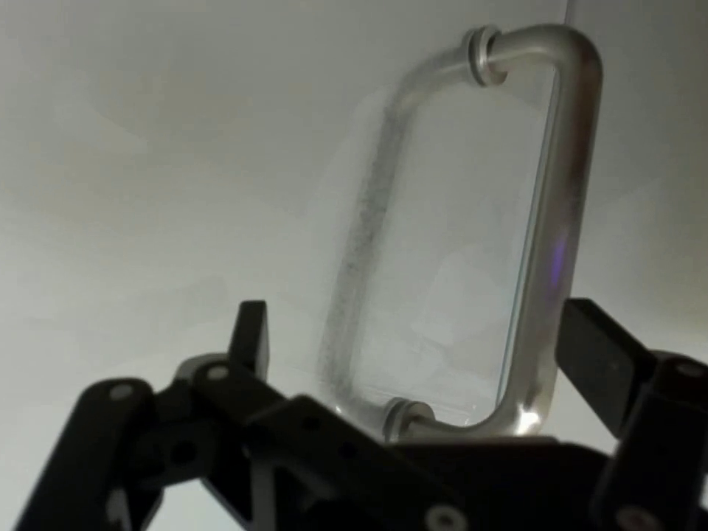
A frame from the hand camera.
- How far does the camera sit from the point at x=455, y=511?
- Looking through the camera, the point at x=455, y=511 is about 7.1 centimetres away.
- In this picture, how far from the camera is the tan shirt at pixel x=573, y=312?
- I can't spot any tan shirt.
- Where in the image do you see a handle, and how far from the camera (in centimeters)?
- x=555, y=222, 24.3 centimetres
